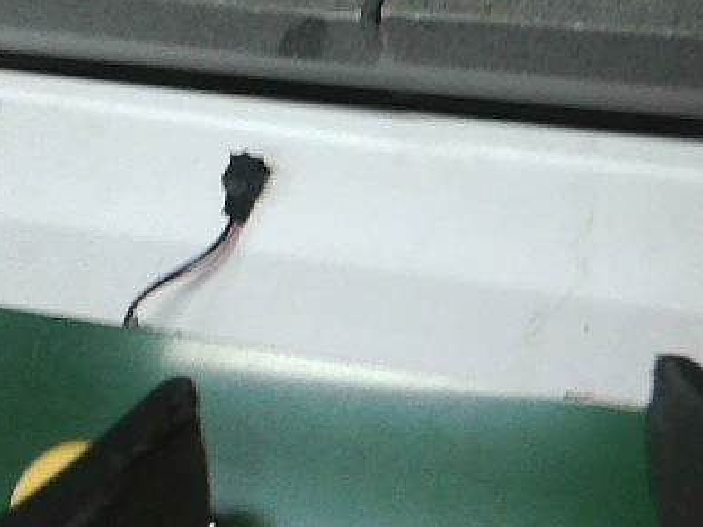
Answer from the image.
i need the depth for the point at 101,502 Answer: 0.088 m
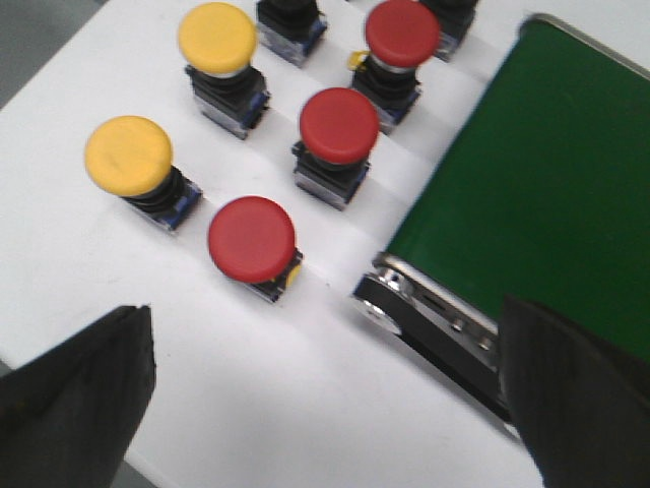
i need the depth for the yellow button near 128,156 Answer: 0.229 m
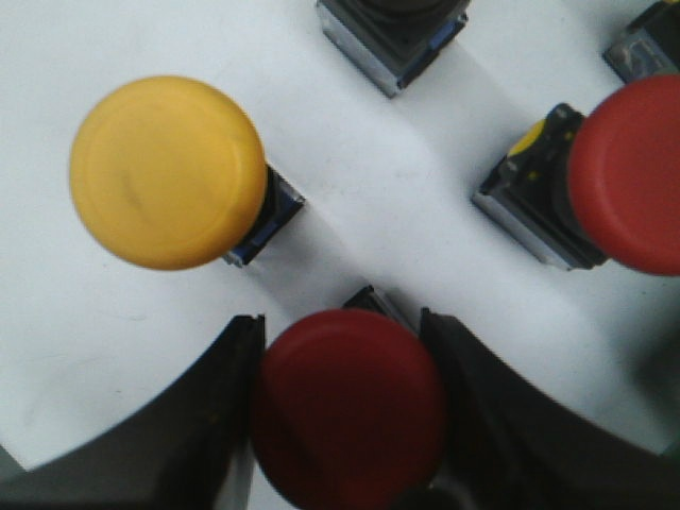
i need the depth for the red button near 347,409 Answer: 0.098 m
